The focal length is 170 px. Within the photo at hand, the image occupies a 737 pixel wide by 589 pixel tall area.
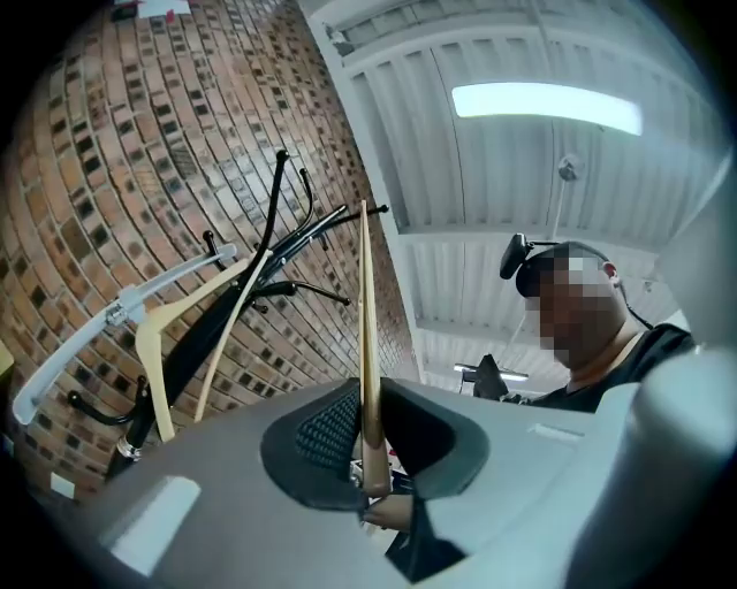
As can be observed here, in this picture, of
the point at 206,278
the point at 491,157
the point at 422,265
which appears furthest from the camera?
the point at 422,265

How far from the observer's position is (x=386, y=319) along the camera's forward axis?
1.543 metres

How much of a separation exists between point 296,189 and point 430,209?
4.249 ft

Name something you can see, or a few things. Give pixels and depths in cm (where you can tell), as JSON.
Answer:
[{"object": "rack", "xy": [274, 207], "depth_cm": 27.0}, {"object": "hanger", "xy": [365, 323]}]

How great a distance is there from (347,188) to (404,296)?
1.295 metres

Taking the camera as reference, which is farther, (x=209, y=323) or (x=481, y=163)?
(x=481, y=163)

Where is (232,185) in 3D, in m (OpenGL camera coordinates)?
(-0.447, 0.354, -0.430)

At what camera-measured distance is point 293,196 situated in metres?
0.642

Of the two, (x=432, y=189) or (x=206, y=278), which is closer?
(x=206, y=278)

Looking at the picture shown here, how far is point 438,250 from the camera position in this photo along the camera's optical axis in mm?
1780

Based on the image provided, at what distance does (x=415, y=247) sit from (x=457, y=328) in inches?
56.76

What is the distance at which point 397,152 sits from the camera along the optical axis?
124.7cm

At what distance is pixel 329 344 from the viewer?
929 millimetres

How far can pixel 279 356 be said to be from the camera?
658 millimetres

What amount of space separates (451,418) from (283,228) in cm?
75.0

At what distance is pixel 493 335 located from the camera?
217.0cm

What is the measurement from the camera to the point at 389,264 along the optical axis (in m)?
1.510

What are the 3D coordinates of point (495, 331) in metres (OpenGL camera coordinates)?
(1.858, -0.566, -2.179)
